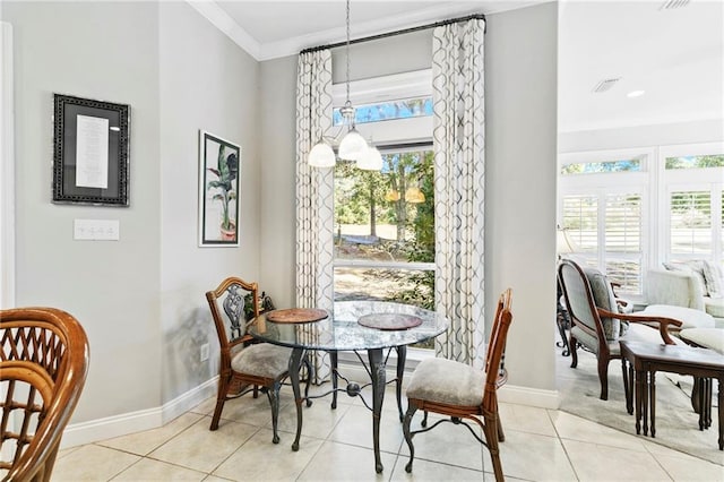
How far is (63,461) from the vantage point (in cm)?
193

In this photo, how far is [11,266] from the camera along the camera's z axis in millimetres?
1854

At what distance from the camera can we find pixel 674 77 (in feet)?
12.8

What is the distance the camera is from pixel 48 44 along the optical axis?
1.97 metres

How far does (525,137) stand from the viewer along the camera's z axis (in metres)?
2.61

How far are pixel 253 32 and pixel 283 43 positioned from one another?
0.27 m

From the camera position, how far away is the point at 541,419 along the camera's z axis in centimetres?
239

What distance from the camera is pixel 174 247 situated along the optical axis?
2447 millimetres

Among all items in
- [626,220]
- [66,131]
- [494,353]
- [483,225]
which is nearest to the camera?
[494,353]

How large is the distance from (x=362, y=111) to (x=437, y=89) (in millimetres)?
787

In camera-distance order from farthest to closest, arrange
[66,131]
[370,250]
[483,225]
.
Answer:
[370,250] → [483,225] → [66,131]

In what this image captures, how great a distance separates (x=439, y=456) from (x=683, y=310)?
11.1ft

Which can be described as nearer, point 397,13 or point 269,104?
point 397,13

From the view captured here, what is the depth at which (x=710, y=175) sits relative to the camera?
16.1 ft

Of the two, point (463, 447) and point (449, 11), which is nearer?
point (463, 447)

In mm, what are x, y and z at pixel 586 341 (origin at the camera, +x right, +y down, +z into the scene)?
(1923, 857, 2936)

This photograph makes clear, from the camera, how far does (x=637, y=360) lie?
7.13ft

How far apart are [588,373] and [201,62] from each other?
4306mm

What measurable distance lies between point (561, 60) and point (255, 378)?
4.15m

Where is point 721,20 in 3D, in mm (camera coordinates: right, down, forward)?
(3049, -1868, 2910)

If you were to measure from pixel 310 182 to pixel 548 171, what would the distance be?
1925 mm

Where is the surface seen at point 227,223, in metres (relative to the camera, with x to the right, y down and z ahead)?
(-1.15, -0.15, 2.95)

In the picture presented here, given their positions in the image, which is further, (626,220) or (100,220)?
(626,220)
